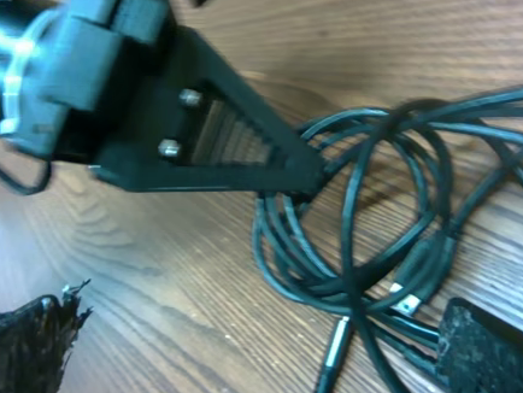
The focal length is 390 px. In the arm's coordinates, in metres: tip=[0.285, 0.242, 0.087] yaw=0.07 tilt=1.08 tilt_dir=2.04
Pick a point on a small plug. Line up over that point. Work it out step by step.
Small plug: pixel (405, 305)
Spot straight below the gripper: (396, 353)
Offset right in the picture ≈ 0.007 m
Offset up in the picture ≈ 0.018 m
Picture right, in the arm's axes = (cos(yaw), sin(yaw)) = (cos(0.07), sin(0.07)) = (0.998, 0.070)
Picture up, in the arm's axes = (-sin(yaw), cos(yaw)) = (-0.070, 0.998)
Move = offset right × picture right + offset up × picture up = 0.007 × (0.998, 0.070) + 0.018 × (-0.070, 0.998) = (0.006, 0.018) m
Target = tip + move = (0.285, 0.242) + (0.006, 0.018) = (0.291, 0.260) m
Length of the move = √(0.006² + 0.018²) = 0.019 m
Lined up to begin with (within 0.02 m)? 0.019 < 0.02, so yes
